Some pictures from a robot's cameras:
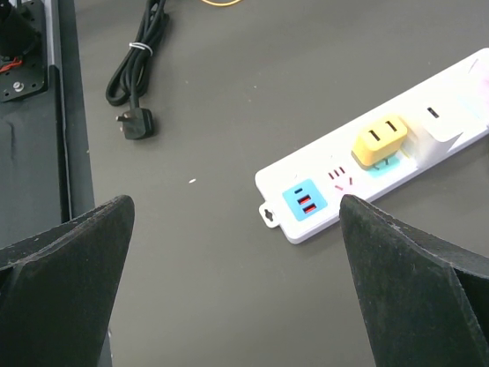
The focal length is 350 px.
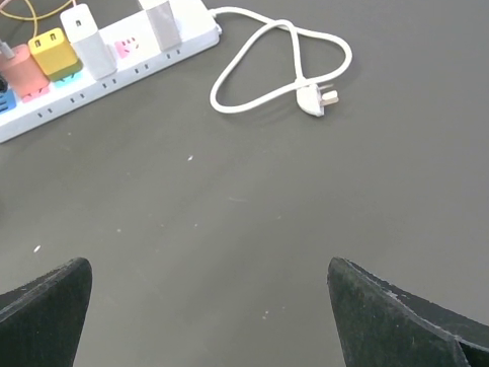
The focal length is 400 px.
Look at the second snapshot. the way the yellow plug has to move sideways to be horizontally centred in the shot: right.
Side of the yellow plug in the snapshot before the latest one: right.
